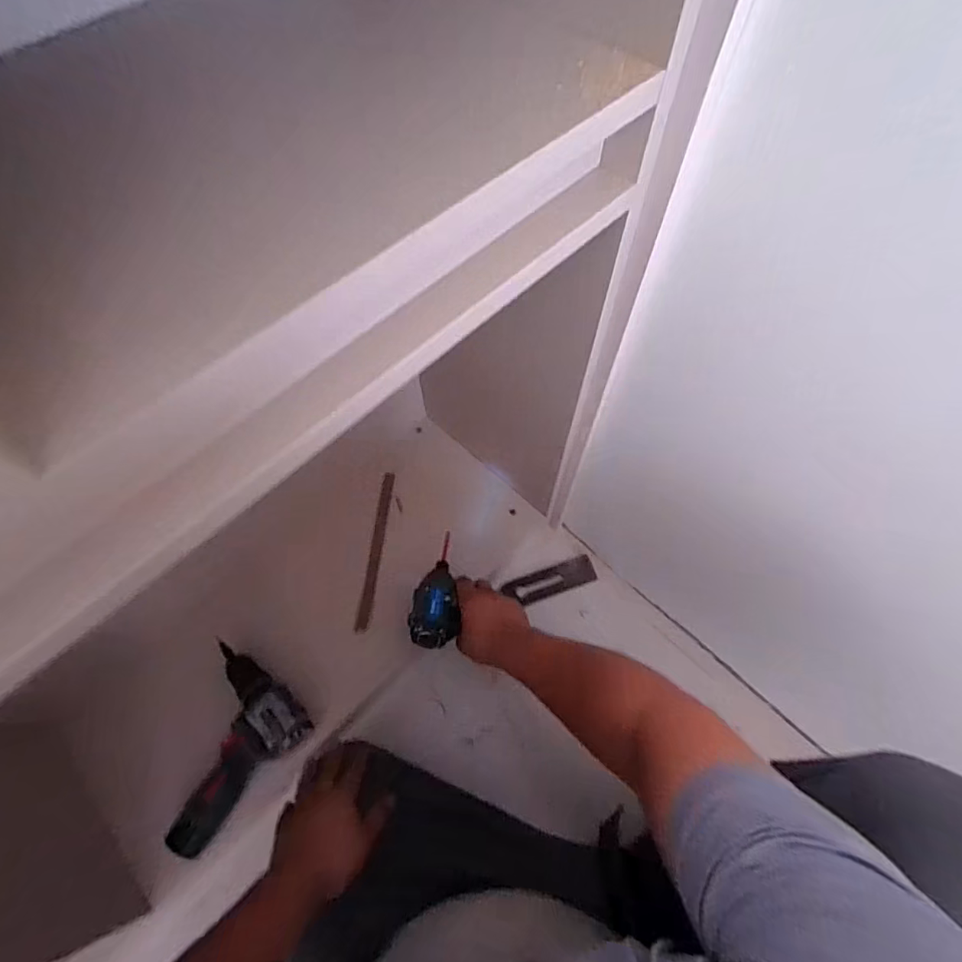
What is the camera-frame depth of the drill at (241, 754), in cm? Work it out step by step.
Edge pixels: (245, 653), (189, 859)
Physical span parallel to the image plane ≈ 29.3 cm
Apparent span = sqrt((245 - 189)^2 + (859 - 653)^2) = 213 px
Focal length ≈ 500 px
Distance = focal length * physical span / apparent span = 500 * 29.3 / 213 = 68.8 cm
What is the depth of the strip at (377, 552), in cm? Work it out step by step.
Edge pixels: (391, 471), (360, 633)
Physical span parallel to the image plane ≈ 27.4 cm
Apparent span = sqrt((391 - 360)^2 + (633 - 471)^2) = 165 px
Distance = focal length * physical span / apparent span = 500 * 27.4 / 165 = 83.0 cm
